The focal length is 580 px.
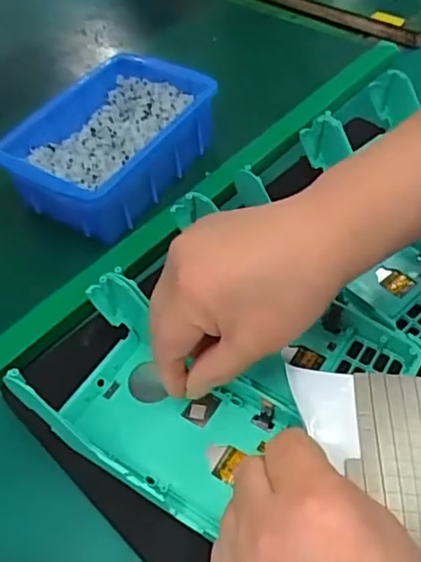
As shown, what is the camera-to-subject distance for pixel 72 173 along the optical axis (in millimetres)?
408

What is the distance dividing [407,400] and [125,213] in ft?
0.705

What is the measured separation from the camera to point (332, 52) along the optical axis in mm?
556

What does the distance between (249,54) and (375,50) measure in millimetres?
128

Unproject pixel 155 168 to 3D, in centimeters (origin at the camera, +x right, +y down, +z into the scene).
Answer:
(-3.8, -7.7, 40.0)

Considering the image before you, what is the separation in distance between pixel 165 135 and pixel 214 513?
0.785 feet

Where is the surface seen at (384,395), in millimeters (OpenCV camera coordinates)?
(92, 61, 306)

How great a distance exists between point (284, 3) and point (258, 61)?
0.084 meters

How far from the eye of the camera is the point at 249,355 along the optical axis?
0.904 ft

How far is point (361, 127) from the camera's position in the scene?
47.7cm

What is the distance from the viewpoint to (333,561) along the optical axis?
0.676 ft

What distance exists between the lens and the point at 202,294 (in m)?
0.262

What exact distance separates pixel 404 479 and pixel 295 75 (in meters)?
0.431

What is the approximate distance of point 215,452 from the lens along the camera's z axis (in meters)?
0.310

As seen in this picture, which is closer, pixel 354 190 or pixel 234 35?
pixel 354 190

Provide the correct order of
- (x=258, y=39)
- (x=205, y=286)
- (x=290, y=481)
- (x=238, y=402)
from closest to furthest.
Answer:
(x=290, y=481), (x=205, y=286), (x=238, y=402), (x=258, y=39)

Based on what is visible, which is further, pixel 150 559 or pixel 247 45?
pixel 247 45

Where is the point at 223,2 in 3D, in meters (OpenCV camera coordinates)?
(0.014, -0.287, 0.598)

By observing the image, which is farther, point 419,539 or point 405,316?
point 405,316

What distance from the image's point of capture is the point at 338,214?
0.266 m

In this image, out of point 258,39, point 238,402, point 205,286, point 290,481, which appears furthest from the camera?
point 258,39

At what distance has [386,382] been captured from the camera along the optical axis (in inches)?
12.21

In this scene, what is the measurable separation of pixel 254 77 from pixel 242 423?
0.404 metres
